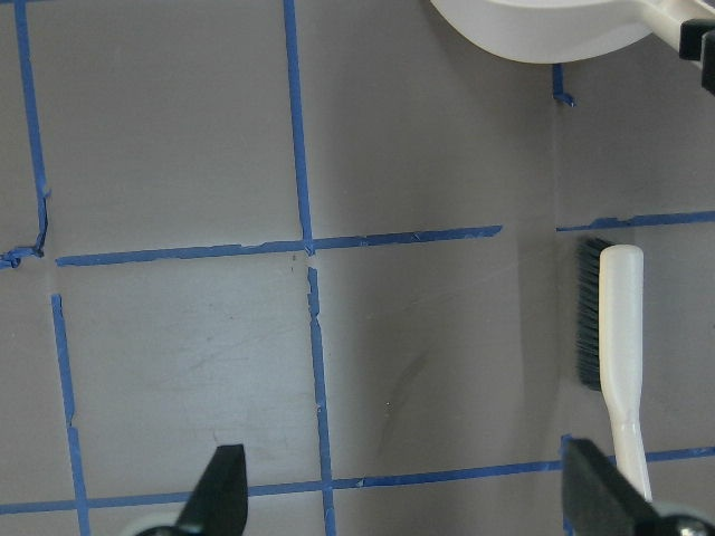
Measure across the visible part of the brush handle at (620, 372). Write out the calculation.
Physical span ~ 3.7 cm
Edge pixels: (600, 373), (641, 372)
Apparent span = sqrt((641 - 600)**2 + (373 - 372)**2) = 41 px
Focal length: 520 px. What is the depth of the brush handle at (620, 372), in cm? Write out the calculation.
Depth = focal length * physical span / apparent span = 520 * 3.7 / 41 = 46.9 cm
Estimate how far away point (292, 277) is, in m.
0.49
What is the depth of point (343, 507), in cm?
51.6
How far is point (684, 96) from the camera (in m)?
0.49
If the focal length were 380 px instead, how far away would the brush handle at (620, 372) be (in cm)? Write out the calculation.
Depth = focal length * physical span / apparent span = 380 * 3.7 / 41 = 34.3 cm
